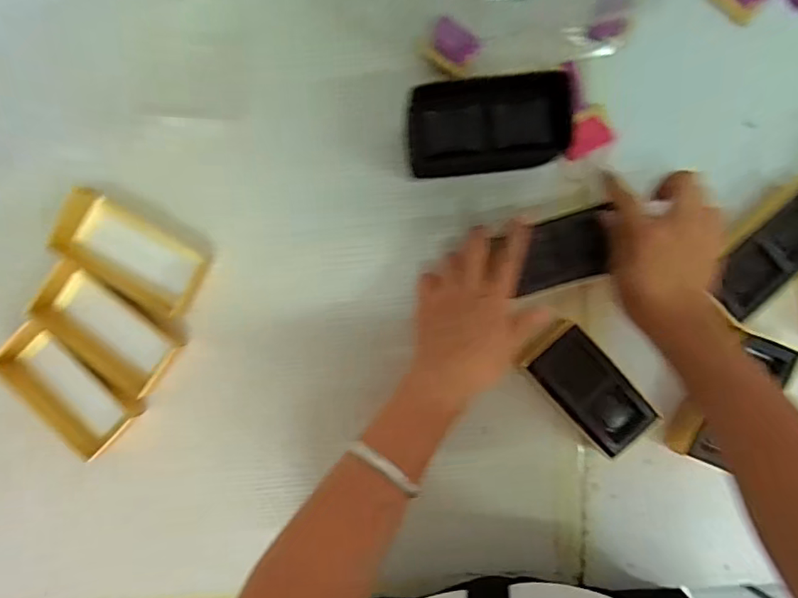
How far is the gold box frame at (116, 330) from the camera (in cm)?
44.1
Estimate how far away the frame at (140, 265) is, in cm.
43.6
